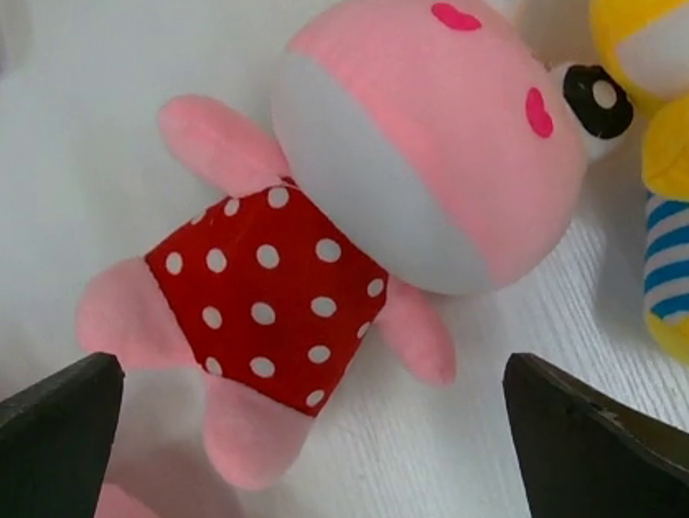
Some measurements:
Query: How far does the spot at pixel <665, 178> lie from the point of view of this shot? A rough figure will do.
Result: 8 inches
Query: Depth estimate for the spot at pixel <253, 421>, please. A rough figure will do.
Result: 9 inches
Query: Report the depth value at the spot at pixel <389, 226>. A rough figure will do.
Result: 8 inches
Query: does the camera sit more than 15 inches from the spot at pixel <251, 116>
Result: no
